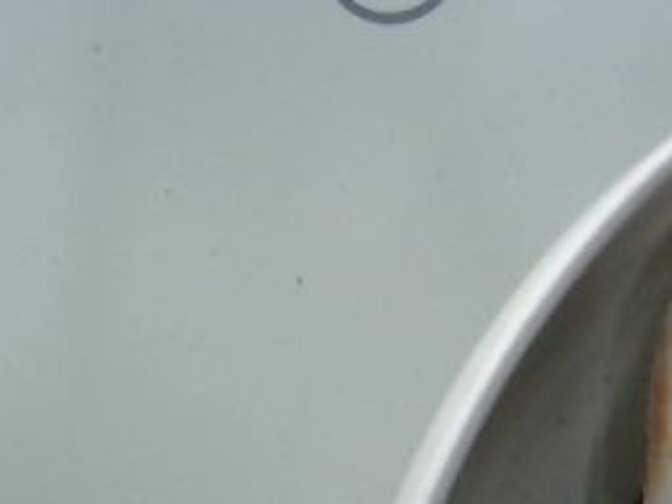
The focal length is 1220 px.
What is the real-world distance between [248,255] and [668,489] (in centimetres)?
10.8

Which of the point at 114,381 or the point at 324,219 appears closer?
the point at 114,381

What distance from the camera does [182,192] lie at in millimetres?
234

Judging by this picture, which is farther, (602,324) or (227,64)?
(227,64)

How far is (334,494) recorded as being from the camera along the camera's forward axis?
247 millimetres

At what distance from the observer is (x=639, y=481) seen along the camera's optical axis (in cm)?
17.6

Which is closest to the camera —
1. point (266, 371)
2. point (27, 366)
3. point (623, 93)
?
point (27, 366)

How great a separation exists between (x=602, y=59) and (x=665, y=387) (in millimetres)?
136

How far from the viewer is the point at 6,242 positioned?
0.219 m

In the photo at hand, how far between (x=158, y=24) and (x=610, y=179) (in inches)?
4.27

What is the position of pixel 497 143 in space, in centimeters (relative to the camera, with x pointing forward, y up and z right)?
(26.7, 2.3, 3.4)

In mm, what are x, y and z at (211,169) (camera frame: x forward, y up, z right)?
(237, 16, -24)

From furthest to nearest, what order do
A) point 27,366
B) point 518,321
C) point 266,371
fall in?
point 266,371
point 27,366
point 518,321

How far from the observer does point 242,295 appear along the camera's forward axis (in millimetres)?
239

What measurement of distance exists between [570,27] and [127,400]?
12.7cm

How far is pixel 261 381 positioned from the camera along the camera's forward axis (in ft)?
0.788

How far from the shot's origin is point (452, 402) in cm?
15.4

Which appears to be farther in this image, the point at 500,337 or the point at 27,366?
the point at 27,366

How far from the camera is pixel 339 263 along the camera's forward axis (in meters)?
0.249

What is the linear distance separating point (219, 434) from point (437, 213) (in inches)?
2.60

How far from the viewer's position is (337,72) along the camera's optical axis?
0.250m

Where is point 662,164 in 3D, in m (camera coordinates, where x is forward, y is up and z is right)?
(0.157, 0.011, 0.040)

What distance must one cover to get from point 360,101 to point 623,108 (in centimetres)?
6.6
